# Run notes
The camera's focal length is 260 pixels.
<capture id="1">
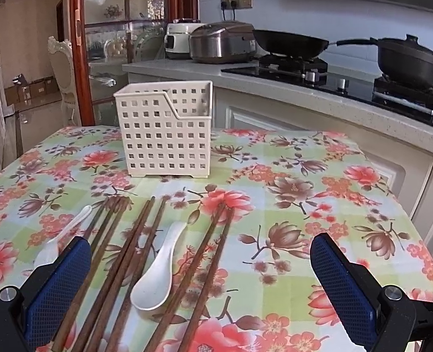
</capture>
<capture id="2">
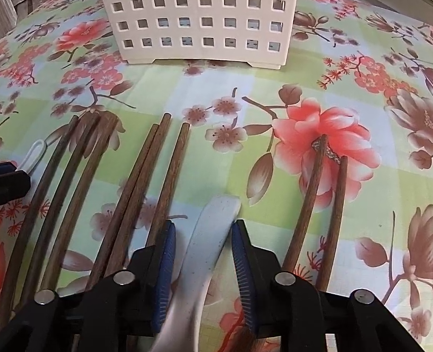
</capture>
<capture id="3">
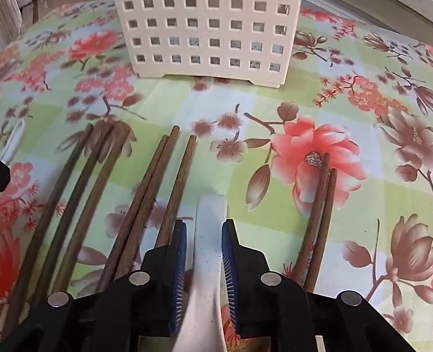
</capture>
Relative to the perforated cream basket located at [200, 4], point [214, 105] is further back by 4.8 centimeters.
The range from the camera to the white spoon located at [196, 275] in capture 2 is 11.6 centimeters.
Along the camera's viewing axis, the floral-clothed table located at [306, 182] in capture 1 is 43.4 centimeters out.
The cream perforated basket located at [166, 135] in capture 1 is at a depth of 40.4 centimeters.
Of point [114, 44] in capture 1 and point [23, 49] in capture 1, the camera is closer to point [114, 44] in capture 1.
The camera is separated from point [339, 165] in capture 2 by 15.4 centimeters.
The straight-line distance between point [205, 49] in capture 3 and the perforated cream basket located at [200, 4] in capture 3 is 4.2 centimeters.
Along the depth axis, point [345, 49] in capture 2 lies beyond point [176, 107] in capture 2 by 4.2 centimeters.
